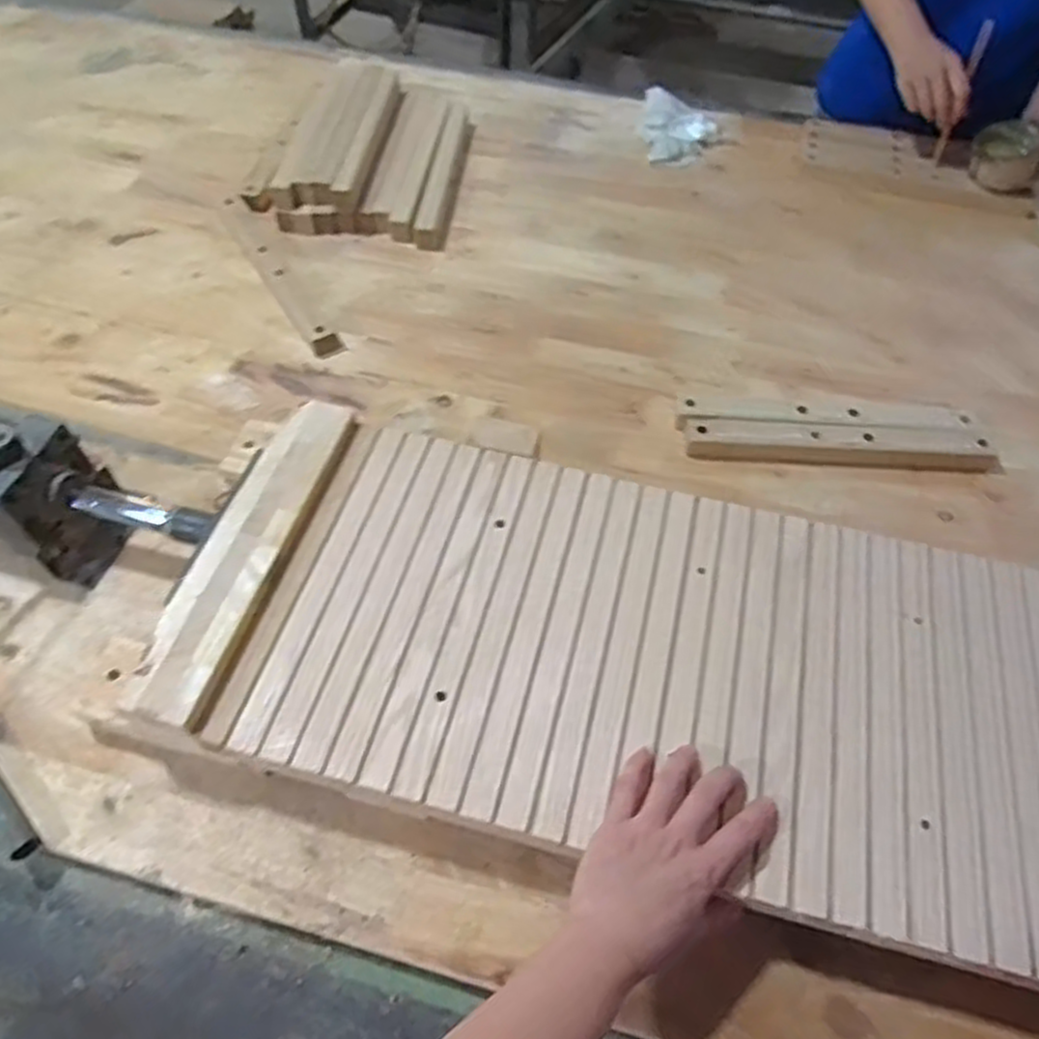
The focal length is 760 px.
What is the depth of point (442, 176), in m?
1.06
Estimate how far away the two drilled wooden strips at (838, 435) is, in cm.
80.9
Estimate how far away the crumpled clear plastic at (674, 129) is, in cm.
114.8
